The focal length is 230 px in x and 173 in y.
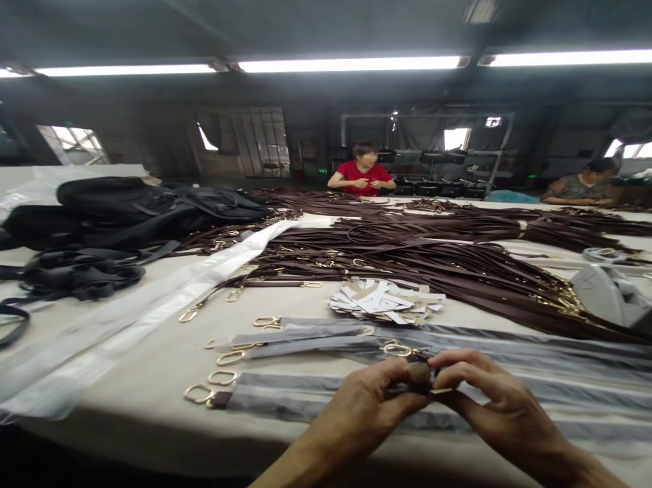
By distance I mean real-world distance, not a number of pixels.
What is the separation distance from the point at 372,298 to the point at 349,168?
5.815ft

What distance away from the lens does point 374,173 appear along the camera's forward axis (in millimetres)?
1982

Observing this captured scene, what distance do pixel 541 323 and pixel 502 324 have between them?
3.22 inches

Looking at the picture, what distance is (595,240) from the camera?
73.0 centimetres

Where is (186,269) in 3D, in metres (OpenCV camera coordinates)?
(-0.387, 0.094, 0.729)

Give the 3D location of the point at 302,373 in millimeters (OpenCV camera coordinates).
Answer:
(-34, 276, 387)

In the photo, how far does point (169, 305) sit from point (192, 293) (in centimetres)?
6.1

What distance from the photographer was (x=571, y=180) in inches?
60.80

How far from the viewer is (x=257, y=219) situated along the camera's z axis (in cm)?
109.1

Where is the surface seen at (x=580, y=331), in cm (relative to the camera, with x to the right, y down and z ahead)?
(49.2, 22.8, 36.9)

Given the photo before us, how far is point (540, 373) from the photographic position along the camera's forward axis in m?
0.318

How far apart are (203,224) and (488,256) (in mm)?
1095

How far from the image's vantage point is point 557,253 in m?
0.709

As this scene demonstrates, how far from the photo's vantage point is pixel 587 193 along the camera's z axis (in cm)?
152.0

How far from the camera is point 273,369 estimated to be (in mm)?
401

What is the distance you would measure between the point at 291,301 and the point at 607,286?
733 millimetres

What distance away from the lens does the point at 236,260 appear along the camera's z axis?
754mm

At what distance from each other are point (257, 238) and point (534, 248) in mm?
1047
